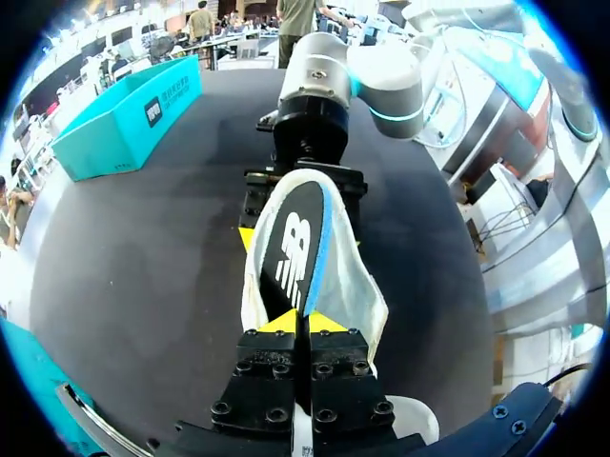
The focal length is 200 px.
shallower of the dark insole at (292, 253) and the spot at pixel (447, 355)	dark insole at (292, 253)
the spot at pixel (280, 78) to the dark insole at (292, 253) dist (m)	0.70
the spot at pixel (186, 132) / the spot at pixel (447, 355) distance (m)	0.61
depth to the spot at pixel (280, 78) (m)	0.55
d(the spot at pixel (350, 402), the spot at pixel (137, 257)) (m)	0.28
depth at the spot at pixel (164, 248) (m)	0.22
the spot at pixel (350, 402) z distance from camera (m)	0.05
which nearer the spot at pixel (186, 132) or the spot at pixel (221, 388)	spot at pixel (221, 388)
